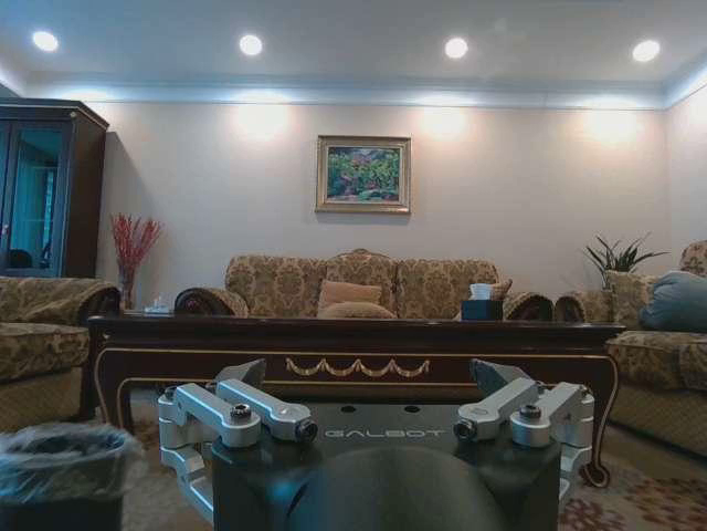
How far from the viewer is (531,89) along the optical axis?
378.3cm

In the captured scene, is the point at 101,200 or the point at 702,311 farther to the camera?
the point at 101,200

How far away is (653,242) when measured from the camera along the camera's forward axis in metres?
3.645

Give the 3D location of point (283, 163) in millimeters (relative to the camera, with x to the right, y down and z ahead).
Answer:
(-560, -902, 3728)

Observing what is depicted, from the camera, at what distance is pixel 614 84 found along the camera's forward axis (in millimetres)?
3778

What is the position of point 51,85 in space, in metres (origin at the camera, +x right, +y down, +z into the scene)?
(-2.629, -1.612, 3.791)

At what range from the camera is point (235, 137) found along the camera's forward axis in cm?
375.3

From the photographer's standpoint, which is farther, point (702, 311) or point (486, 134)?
point (486, 134)

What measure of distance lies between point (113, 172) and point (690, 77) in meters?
4.901

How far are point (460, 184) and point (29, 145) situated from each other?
3454mm

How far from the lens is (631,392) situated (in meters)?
1.918

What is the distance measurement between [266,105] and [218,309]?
202.4 centimetres

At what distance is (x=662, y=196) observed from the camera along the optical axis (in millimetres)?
3696

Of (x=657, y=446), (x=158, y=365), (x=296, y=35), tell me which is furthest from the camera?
(x=296, y=35)

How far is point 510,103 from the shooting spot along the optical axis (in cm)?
378.0

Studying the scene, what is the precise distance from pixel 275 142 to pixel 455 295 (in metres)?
2.001

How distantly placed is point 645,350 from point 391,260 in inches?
75.41

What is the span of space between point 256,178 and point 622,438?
3099mm

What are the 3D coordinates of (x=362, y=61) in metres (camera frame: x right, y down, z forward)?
(0.118, -1.695, 3.538)

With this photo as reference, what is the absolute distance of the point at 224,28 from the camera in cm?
315.4

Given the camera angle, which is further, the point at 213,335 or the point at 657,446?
the point at 657,446

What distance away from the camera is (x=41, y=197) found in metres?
3.312

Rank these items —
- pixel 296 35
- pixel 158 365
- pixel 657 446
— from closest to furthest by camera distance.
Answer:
pixel 158 365
pixel 657 446
pixel 296 35
